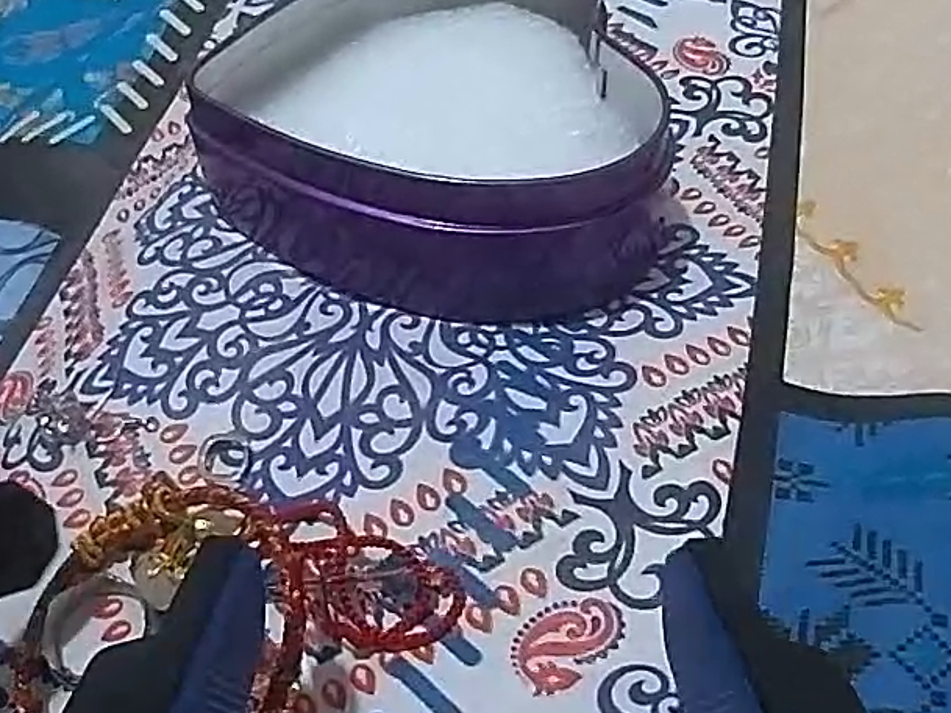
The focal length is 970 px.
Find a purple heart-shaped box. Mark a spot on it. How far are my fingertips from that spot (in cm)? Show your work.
Where the fingertips would meet: at (459, 590), depth ≈ 12.9 cm
Purple heart-shaped box: at (556, 247), depth ≈ 17.7 cm
Ahead = object depth - fingertip depth = 17.7 - 12.9 = 4.8 cm
Right of the fingertips ≈ 1.8 cm
Down from the fingertips ≈ -5.1 cm
Distance = √(ahead² + right² + down²) = √(4.8² + 1.8² + (-5.1)²) = 7.2 cm
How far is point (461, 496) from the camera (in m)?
0.161
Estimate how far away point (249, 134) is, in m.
0.184
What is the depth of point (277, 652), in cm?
14.6
